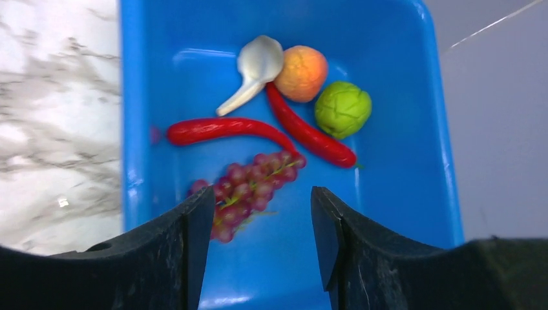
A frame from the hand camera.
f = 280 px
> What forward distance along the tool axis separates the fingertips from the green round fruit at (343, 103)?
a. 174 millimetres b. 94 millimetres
a.
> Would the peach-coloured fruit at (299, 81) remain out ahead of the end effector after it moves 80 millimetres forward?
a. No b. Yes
b.
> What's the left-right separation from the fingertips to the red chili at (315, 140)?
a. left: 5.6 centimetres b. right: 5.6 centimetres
b.
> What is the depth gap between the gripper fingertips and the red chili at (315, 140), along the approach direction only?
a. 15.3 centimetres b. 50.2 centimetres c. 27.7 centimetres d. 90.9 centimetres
a.
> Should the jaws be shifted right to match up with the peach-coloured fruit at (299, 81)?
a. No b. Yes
b.
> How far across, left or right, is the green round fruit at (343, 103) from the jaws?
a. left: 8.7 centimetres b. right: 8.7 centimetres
b.
